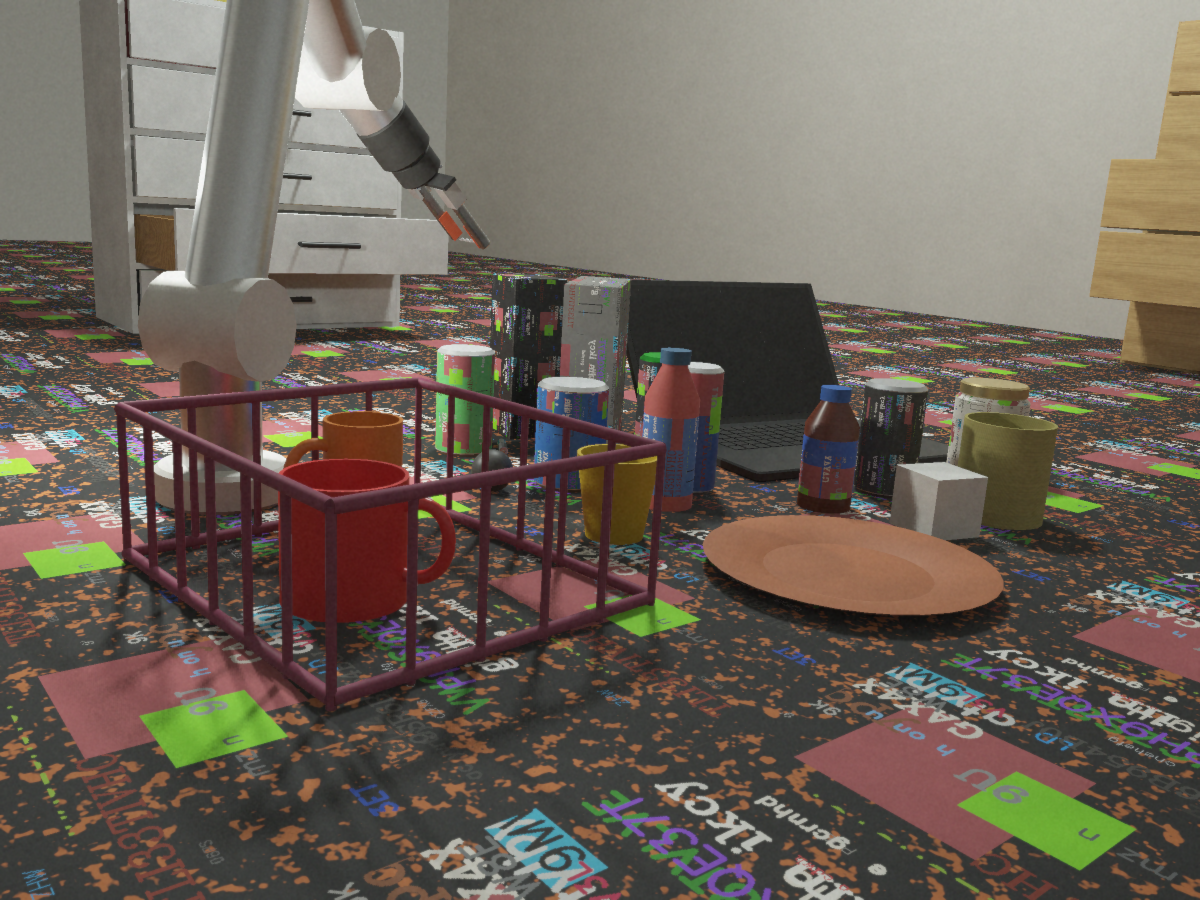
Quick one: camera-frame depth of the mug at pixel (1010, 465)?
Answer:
That's 39.7 in.
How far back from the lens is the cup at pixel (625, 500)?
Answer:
The depth is 34.9 in.
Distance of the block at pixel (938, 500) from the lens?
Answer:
Maybe 37.7 in.
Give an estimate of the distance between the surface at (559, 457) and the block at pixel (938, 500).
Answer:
Just about 14.6 in.
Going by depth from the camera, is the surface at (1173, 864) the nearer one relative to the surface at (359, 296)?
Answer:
Yes
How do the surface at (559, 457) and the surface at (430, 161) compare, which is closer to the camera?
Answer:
It looks like the surface at (559, 457) is nearer.
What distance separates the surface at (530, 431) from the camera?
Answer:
50.9 in from the camera.
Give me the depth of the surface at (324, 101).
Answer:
Around 48.0 in.
